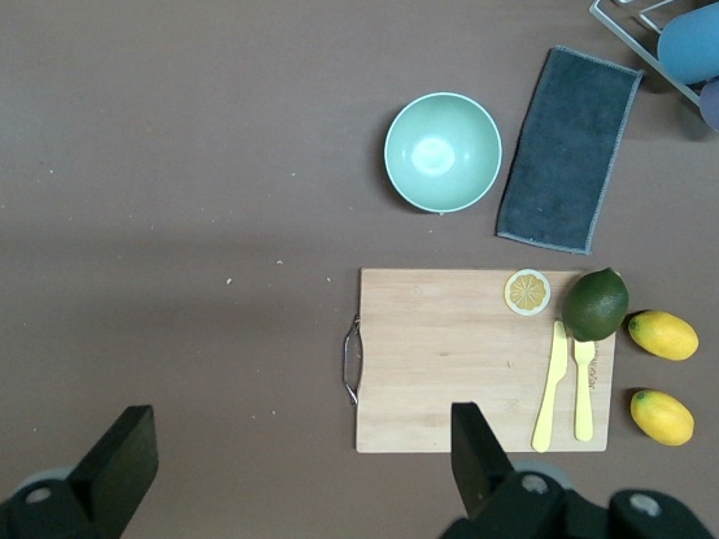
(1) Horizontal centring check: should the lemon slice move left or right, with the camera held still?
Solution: left
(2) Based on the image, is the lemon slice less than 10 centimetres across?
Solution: yes
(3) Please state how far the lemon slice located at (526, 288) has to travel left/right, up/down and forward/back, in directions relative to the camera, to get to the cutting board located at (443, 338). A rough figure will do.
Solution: left: 10 centimetres, down: 6 centimetres and forward: 0 centimetres
